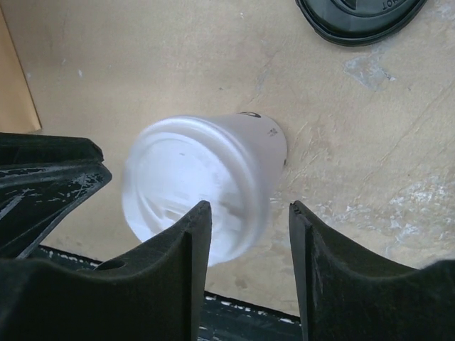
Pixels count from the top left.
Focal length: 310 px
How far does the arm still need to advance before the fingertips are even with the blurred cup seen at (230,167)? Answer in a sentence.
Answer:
The approach depth from the fingertips to the blurred cup seen at (230,167) is about 0.017 meters.
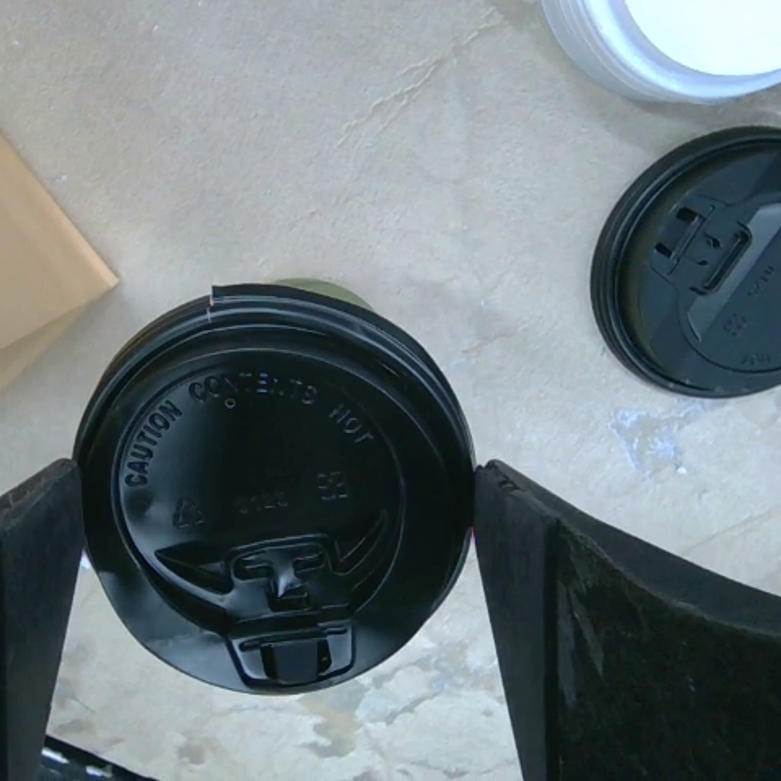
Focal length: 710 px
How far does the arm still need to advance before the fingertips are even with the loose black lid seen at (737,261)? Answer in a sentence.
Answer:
The approach depth from the fingertips to the loose black lid seen at (737,261) is about 0.093 meters.
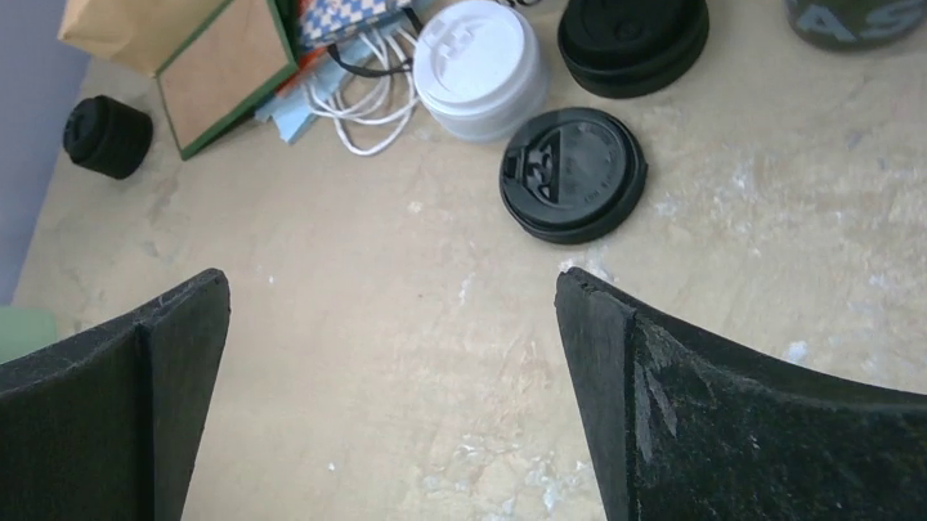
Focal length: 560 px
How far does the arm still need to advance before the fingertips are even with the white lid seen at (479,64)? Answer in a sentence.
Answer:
The approach depth from the fingertips to the white lid seen at (479,64) is about 0.235 meters.
